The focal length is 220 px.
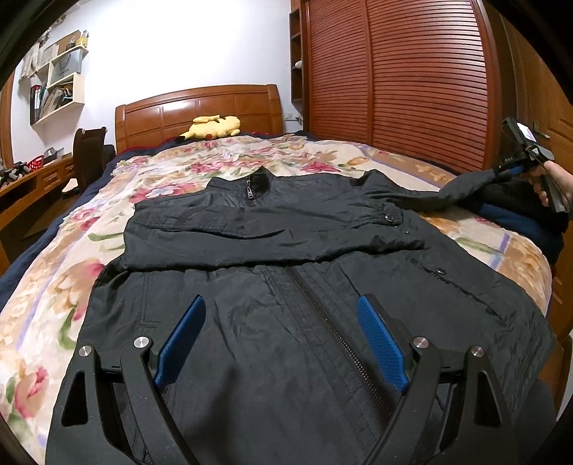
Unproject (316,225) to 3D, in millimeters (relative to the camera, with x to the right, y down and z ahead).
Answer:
(54, -25, 338)

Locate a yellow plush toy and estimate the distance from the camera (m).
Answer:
[211,127], 1.375 m

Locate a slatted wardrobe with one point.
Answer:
[394, 79]

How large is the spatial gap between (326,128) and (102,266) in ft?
5.052

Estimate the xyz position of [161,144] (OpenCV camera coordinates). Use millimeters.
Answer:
(-831, -677, 1278)

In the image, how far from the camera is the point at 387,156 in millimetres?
720

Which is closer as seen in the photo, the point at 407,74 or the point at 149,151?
the point at 407,74

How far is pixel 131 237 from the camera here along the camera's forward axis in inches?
11.75

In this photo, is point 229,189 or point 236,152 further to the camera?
point 236,152

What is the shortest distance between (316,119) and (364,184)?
131.7 cm

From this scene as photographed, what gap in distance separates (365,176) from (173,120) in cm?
158.4

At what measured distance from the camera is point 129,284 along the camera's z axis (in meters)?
0.232

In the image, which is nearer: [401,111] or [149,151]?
[401,111]

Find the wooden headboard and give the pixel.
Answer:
(201, 107)

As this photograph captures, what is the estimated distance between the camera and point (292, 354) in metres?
0.149

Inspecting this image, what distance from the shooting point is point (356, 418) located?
3.89 inches

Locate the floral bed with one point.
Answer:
(50, 286)

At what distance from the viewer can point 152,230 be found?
325 millimetres

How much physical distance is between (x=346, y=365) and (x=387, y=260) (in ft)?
0.524

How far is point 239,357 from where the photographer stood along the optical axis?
0.498ft

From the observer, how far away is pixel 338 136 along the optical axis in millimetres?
1316

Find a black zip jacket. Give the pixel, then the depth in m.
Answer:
(287, 286), 0.230 m
